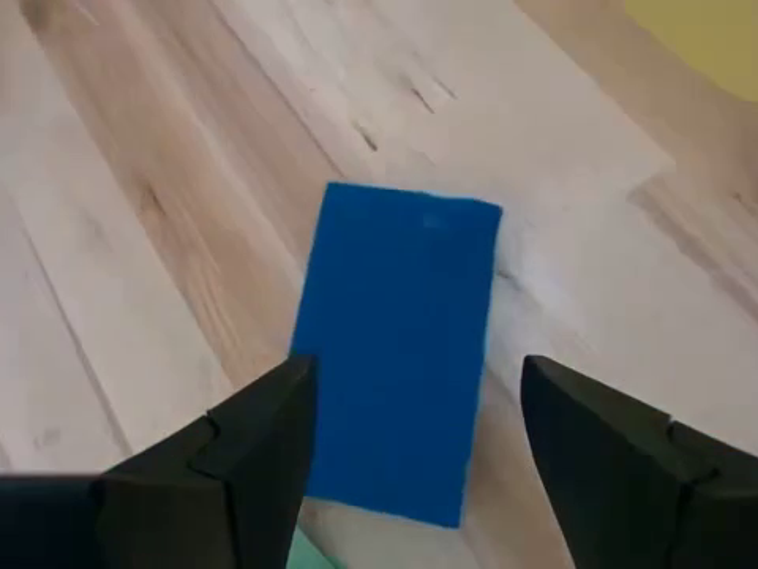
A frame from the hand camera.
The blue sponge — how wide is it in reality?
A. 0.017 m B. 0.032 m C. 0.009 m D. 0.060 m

D. 0.060 m

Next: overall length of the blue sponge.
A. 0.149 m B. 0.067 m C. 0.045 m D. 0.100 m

D. 0.100 m

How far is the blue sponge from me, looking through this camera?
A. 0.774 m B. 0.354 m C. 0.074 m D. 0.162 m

D. 0.162 m

